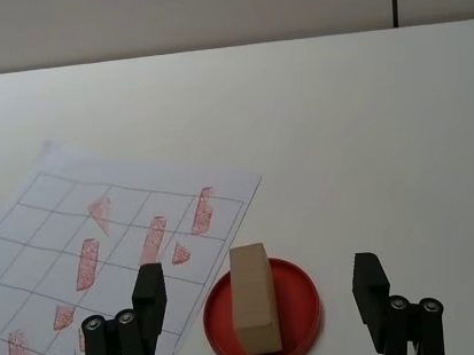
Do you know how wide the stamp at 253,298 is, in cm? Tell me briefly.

Around 2.0 centimeters, I'd say.

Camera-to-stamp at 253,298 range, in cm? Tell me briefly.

Somewhere near 21.2 centimeters.

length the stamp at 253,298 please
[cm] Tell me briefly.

Looks like 5.3 centimeters.

